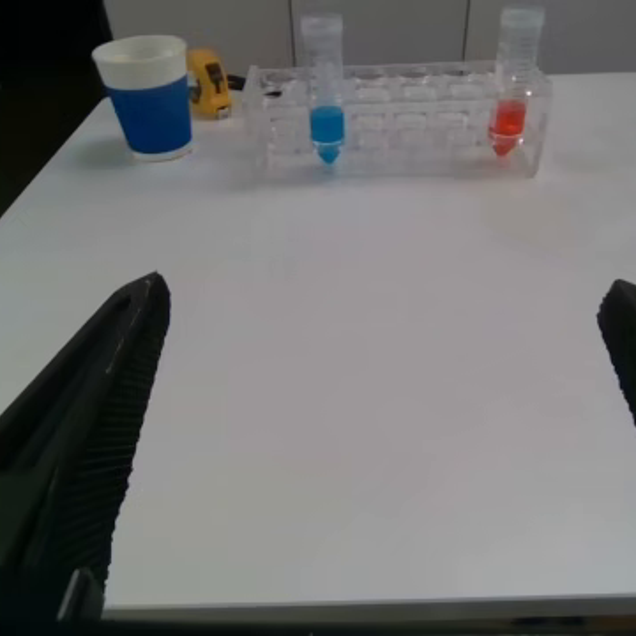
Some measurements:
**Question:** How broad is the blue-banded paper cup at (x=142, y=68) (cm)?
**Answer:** Approximately 6.3 centimetres.

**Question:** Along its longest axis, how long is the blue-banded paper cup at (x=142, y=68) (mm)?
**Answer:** Around 105 millimetres, longest side.

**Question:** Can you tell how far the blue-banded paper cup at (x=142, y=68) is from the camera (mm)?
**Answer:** Roughly 461 millimetres.

